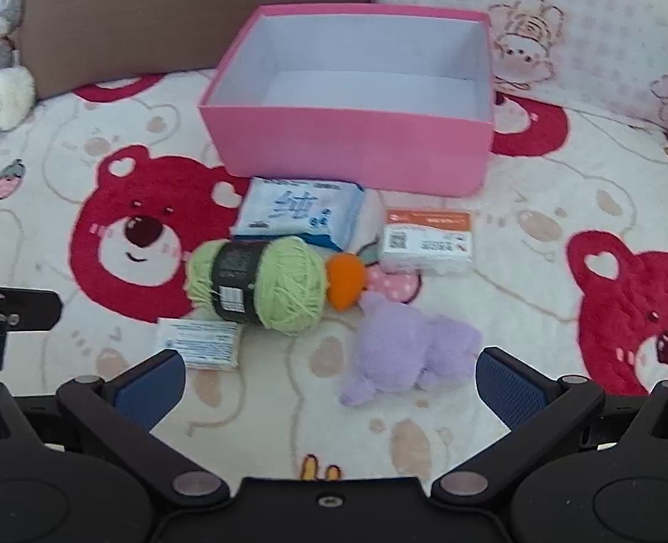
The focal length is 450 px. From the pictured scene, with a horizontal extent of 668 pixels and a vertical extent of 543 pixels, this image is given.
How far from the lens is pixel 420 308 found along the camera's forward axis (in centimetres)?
41.6

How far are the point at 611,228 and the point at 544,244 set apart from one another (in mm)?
88

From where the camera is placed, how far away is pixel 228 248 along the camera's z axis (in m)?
0.39

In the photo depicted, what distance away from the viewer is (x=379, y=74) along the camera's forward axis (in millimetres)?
584

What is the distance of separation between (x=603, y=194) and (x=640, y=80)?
176 millimetres

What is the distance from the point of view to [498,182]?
478 mm

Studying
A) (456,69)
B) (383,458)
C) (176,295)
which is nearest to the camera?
(383,458)

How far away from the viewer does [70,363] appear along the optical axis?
406 mm

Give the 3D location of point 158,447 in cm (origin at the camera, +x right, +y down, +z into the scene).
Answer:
(-2.8, 2.8, 6.5)

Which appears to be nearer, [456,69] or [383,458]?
[383,458]

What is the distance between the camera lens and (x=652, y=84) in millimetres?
440

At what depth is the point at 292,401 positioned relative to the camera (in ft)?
1.25

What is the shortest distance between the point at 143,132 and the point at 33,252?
22.7cm

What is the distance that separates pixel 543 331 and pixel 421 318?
122mm

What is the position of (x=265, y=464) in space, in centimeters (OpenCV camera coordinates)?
(-5.6, 16.1, 35.1)

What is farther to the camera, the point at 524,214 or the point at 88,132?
the point at 88,132

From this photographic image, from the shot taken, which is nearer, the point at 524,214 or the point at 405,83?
the point at 524,214

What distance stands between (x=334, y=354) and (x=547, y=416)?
335 mm

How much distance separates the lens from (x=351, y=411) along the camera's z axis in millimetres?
369

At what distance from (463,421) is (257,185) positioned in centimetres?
32.5

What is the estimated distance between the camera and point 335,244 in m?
0.45

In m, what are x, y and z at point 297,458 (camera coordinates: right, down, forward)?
(-0.030, 0.155, 0.352)

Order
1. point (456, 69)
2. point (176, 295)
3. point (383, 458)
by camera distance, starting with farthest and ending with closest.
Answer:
1. point (456, 69)
2. point (176, 295)
3. point (383, 458)
